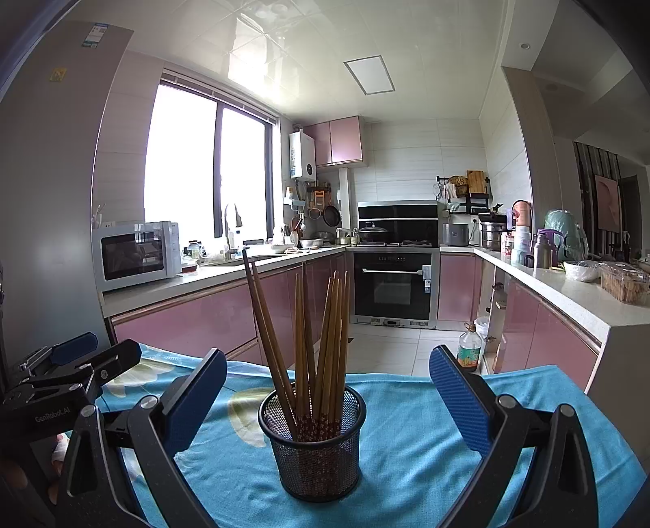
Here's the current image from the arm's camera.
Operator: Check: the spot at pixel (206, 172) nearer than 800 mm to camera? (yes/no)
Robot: No
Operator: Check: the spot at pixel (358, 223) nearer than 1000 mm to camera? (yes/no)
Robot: No
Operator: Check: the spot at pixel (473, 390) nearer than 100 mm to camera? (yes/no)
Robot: Yes
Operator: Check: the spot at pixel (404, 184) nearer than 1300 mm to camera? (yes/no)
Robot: No
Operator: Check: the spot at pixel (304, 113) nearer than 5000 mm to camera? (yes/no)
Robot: Yes
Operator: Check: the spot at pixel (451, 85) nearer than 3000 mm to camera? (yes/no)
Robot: Yes
